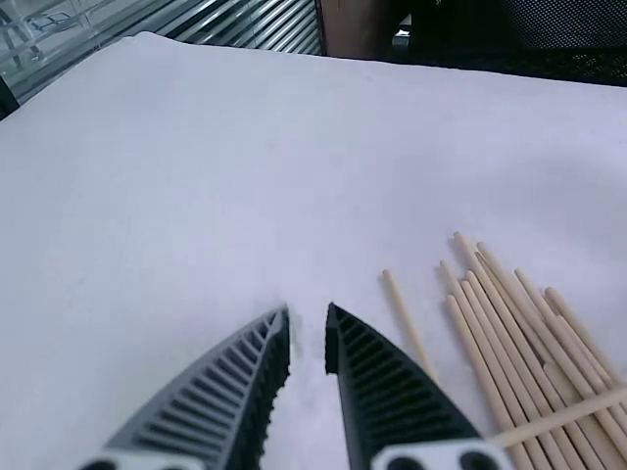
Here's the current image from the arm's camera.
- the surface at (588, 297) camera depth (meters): 0.233
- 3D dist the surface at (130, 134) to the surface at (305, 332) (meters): 0.256
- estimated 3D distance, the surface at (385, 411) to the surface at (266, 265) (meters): 0.183
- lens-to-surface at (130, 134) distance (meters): 0.384
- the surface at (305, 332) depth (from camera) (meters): 0.234
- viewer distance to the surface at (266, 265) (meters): 0.268
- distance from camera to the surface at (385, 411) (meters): 0.091
